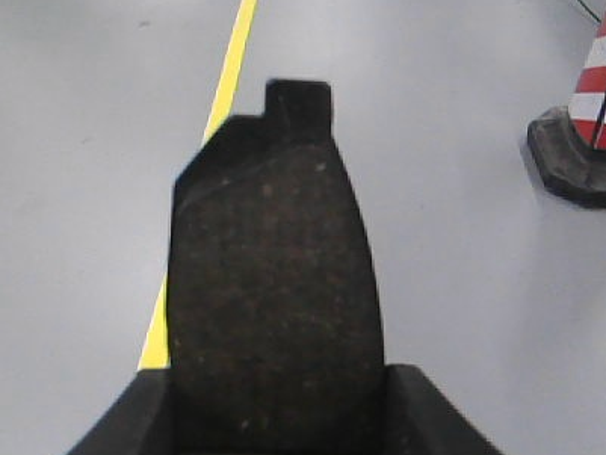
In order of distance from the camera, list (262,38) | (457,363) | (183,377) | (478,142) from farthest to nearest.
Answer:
1. (262,38)
2. (478,142)
3. (457,363)
4. (183,377)

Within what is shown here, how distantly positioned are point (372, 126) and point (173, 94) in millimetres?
626

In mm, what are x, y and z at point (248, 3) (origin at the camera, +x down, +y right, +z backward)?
(-823, -201, -2755)

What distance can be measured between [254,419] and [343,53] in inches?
92.96

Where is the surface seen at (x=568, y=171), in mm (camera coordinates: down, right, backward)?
(-129, 615, -1762)

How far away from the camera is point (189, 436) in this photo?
12.5 centimetres

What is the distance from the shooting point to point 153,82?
2.317 m

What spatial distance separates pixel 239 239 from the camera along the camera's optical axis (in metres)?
0.133

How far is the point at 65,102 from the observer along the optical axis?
2.247 m

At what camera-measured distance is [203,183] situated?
13.8 centimetres

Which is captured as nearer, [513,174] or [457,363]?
[457,363]

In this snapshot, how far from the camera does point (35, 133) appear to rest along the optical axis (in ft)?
6.943

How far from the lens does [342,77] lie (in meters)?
2.283

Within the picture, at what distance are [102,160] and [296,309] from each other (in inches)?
76.48

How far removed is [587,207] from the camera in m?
1.745

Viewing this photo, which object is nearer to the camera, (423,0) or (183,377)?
(183,377)

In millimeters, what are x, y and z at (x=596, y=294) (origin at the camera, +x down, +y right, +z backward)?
(134, 588, -1529)

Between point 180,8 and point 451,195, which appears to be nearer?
point 451,195

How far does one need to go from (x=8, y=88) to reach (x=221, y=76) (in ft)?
2.212

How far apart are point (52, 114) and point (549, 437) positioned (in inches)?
64.20

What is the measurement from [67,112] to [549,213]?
4.520 feet

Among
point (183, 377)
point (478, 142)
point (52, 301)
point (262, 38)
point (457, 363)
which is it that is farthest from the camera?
point (262, 38)

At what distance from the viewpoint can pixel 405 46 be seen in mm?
2423
